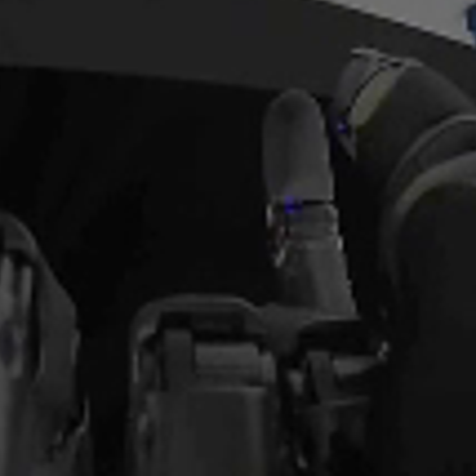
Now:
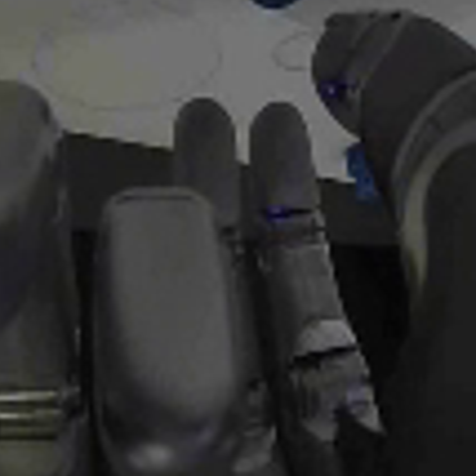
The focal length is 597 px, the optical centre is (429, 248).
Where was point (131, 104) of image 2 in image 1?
out of view
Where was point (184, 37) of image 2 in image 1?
out of view
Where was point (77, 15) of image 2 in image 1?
out of view
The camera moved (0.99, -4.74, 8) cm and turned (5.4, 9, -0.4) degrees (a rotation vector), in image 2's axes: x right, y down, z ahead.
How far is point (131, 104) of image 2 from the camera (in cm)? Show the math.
Match in image 1: out of view, so can't triangulate
Depth ≈ 20.3 cm
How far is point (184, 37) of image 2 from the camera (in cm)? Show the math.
Match in image 1: out of view, so can't triangulate
Depth ≈ 17.7 cm
